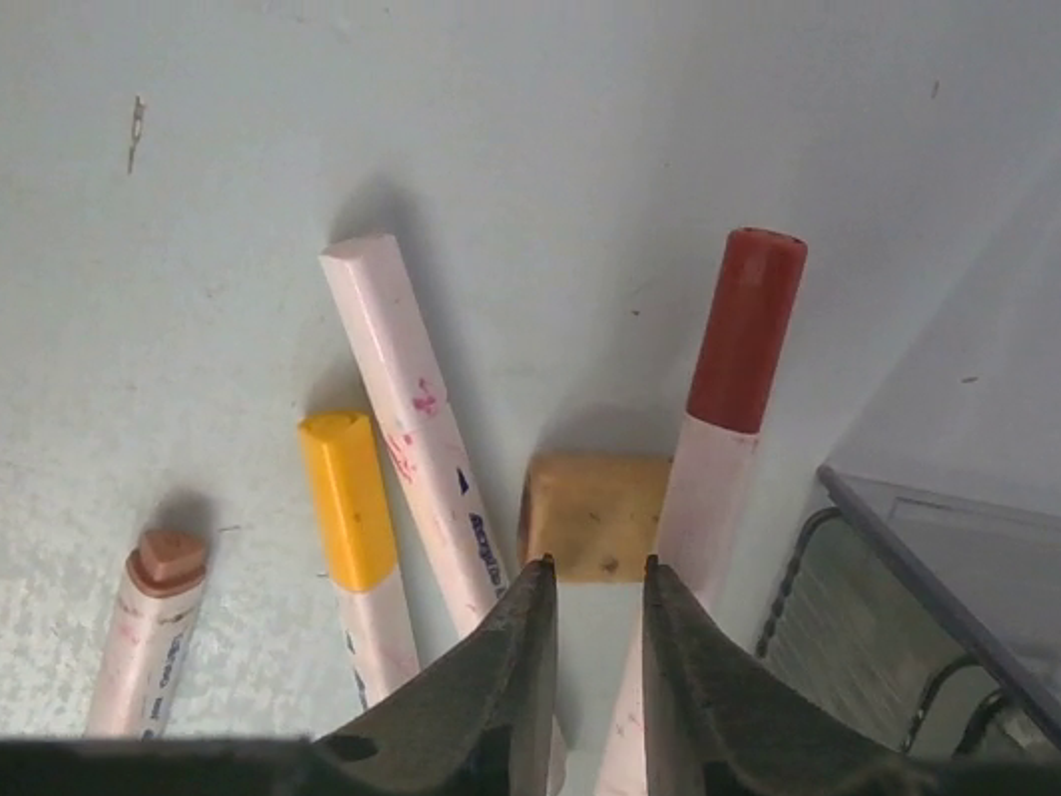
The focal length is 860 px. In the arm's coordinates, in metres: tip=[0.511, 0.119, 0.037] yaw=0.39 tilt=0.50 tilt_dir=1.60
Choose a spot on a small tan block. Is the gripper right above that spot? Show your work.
Small tan block: pixel (591, 503)
Spot straight below the gripper: (588, 549)
Gap right in the picture ≈ 0.001 m
Gap up in the picture ≈ 0.009 m
Picture right, in the arm's axes = (cos(yaw), sin(yaw)) = (cos(0.39), sin(0.39)) = (0.925, 0.380)
Picture up, in the arm's axes = (-sin(yaw), cos(yaw)) = (-0.380, 0.925)
Move = gap right × picture right + gap up × picture up = 0.001 × (0.925, 0.380) + 0.009 × (-0.380, 0.925) = (-0.002, 0.009) m
Goal = tip + move = (0.511, 0.119) + (-0.002, 0.009) = (0.509, 0.128) m
Length of the move = √((-0.002)² + 0.009²) = 0.009 m
Lined up (within 0.02 m)? 0.009 < 0.02, so yes
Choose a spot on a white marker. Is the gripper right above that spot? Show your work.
White marker: pixel (367, 278)
Spot straight below the gripper: (588, 549)
Gap right in the picture ≈ -0.034 m
Gap up in the picture ≈ 0.051 m
Picture right, in the arm's axes = (cos(yaw), sin(yaw)) = (cos(0.39), sin(0.39)) = (0.925, 0.380)
Picture up, in the arm's axes = (-sin(yaw), cos(yaw)) = (-0.380, 0.925)
Move = gap right × picture right + gap up × picture up = -0.034 × (0.925, 0.380) + 0.051 × (-0.380, 0.925) = (-0.051, 0.034) m
Goal = tip + move = (0.511, 0.119) + (-0.051, 0.034) = (0.460, 0.153) m
Length of the move = √((-0.051)² + 0.034²) = 0.061 m
Lined up (within 0.02 m)? 0.061 ≥ 0.02, so no
